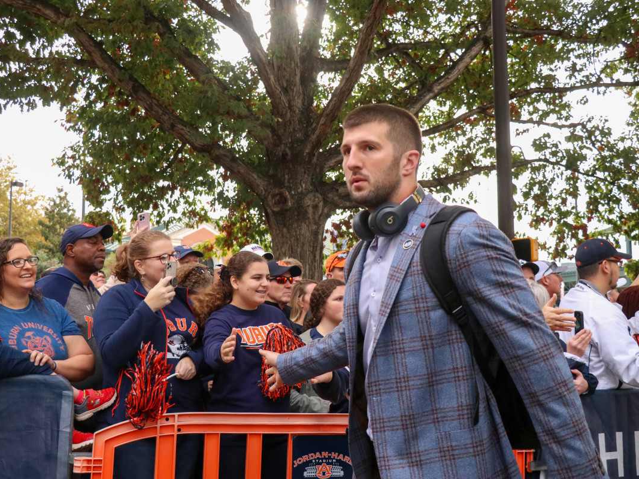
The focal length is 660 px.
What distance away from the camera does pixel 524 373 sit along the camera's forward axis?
2.01 m

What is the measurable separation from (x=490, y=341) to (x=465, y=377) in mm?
151

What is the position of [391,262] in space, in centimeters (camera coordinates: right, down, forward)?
(25, 8, 229)

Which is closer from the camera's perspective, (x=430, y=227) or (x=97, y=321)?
(x=430, y=227)

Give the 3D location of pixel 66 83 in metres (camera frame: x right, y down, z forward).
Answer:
(-4.05, -2.50, 10.58)

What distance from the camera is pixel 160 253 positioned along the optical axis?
4306mm

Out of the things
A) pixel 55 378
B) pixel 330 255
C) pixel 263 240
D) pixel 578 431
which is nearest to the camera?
pixel 578 431

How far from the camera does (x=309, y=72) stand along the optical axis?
471 inches

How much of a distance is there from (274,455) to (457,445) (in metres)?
1.98

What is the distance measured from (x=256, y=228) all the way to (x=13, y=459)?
11.7 meters

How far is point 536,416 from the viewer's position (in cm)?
200

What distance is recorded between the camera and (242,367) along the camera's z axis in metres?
3.99

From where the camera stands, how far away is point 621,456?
4.54m

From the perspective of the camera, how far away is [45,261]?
134 feet

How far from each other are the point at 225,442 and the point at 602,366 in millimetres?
2610

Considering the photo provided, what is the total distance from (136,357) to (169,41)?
759 centimetres

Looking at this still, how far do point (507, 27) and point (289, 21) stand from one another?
15.8ft

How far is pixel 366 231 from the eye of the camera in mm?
2487

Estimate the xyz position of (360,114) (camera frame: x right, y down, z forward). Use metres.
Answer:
(0.15, -0.46, 2.42)

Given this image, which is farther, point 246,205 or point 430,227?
point 246,205

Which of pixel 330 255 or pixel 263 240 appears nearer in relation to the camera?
pixel 330 255

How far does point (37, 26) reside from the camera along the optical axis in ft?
37.4

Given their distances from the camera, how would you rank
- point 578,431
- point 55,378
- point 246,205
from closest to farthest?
point 578,431
point 55,378
point 246,205
